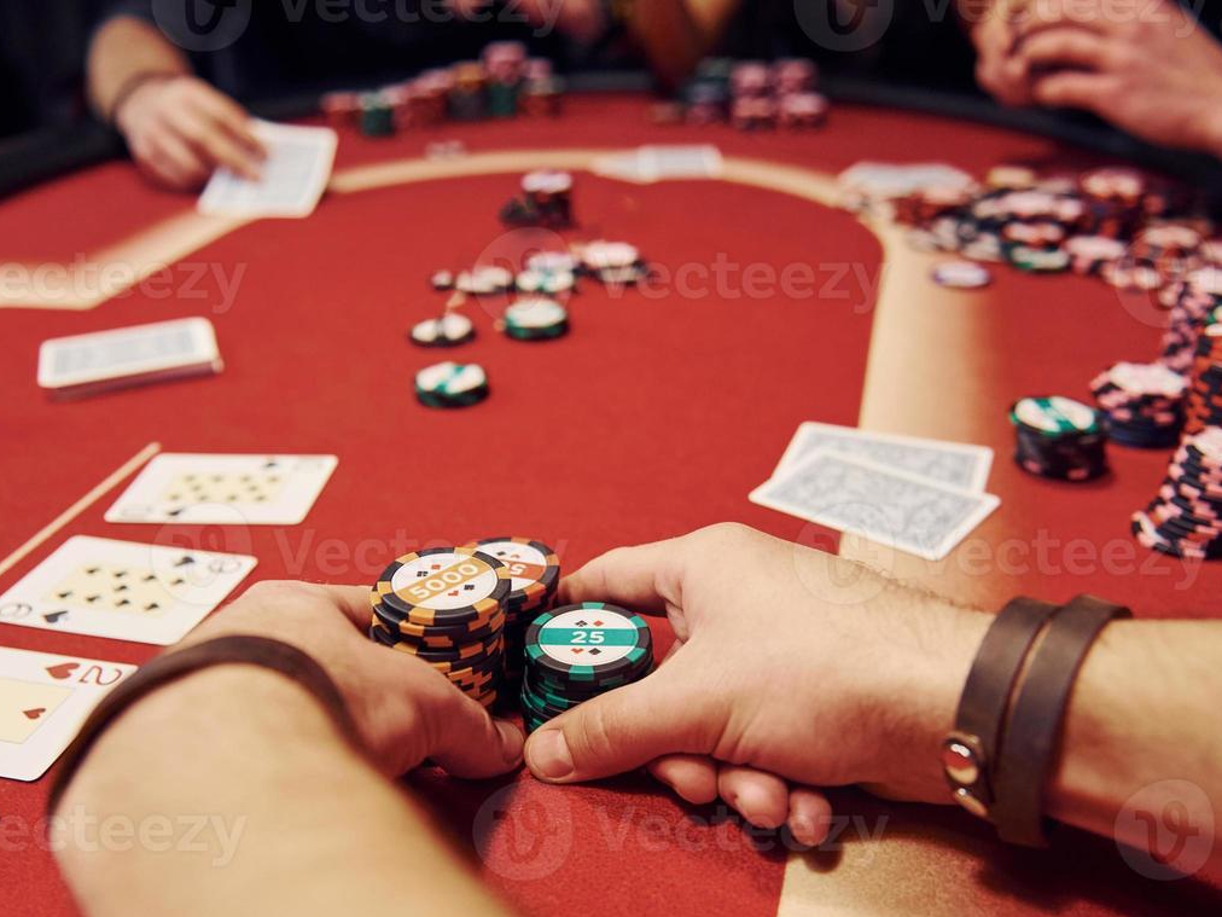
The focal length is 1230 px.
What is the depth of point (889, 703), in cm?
32.7
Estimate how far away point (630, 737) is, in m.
0.347
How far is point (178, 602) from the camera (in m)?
0.446
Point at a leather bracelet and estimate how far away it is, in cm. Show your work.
Position in the image: (187, 666)
Endpoints: (59, 759), (312, 659)
Span in pixels = √((312 - 59)² + (759 - 659)²) = 272 px
Actual span ≈ 6.7 cm
Depth = focal length · actual span / span in pixels = 1230 · 6.7 / 272 = 30.3 cm
